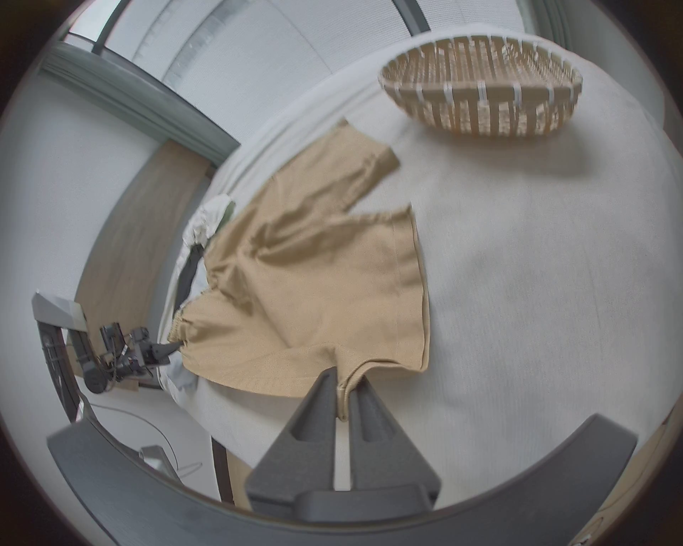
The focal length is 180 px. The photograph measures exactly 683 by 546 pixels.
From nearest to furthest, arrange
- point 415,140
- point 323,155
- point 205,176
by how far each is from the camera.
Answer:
point 415,140 < point 323,155 < point 205,176

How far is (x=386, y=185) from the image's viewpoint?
206 mm

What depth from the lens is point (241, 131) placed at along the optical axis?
39.09 inches

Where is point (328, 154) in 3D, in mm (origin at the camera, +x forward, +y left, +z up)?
(296, 23, 215)

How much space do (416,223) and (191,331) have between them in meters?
0.398

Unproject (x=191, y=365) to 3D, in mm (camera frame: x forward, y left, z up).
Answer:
(239, 252, -156)

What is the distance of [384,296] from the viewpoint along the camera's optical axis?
15.6 centimetres

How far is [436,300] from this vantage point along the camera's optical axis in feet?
0.459

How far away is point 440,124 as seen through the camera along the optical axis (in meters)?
0.153

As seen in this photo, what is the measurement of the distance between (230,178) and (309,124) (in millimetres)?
499

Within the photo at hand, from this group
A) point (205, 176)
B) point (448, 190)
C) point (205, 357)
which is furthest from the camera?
point (205, 176)

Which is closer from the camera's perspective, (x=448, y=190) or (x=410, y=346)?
(x=410, y=346)

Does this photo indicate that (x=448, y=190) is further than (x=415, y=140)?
No

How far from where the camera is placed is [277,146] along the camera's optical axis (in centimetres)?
49.2

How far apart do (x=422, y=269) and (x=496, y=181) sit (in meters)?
0.118

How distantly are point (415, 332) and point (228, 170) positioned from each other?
3.773 ft

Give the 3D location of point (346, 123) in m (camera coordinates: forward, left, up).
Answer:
(0.310, -0.011, 0.305)

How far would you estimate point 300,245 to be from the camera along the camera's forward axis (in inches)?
8.50

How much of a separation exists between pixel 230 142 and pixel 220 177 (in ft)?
1.195

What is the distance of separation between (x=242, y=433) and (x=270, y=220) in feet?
1.077

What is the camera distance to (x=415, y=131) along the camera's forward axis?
0.207 meters

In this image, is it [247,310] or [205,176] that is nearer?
[247,310]

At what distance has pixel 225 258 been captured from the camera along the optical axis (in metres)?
0.348
